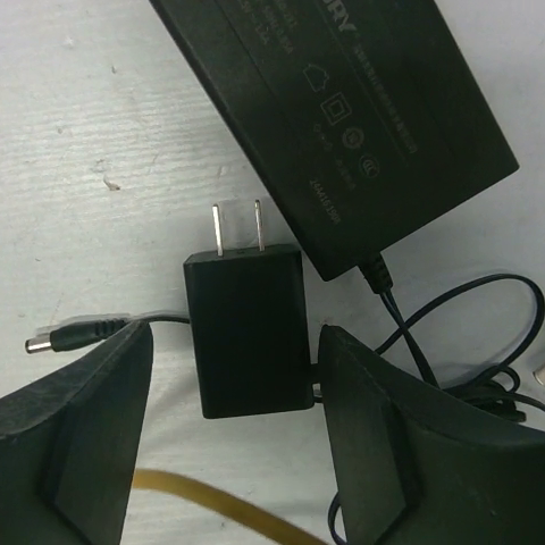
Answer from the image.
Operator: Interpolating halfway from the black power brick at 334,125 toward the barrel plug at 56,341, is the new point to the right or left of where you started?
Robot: left
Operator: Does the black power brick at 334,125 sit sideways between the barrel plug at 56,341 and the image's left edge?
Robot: no
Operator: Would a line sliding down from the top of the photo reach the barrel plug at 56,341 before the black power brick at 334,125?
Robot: no
